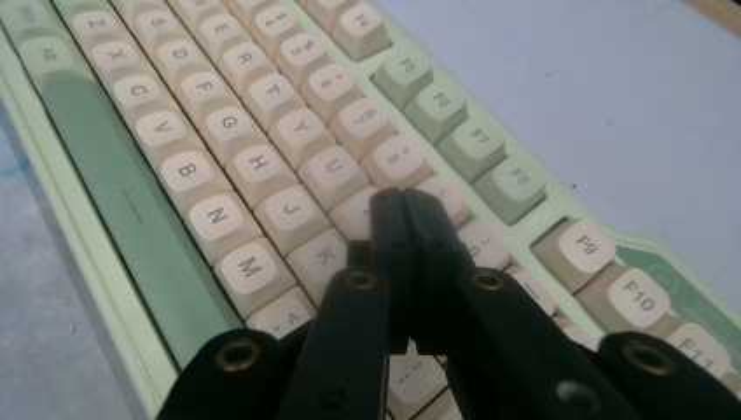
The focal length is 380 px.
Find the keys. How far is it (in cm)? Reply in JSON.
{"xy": [289, 214], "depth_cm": 11.3}
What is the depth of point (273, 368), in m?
0.06
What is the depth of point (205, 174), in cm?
11.6
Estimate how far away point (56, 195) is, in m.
0.12
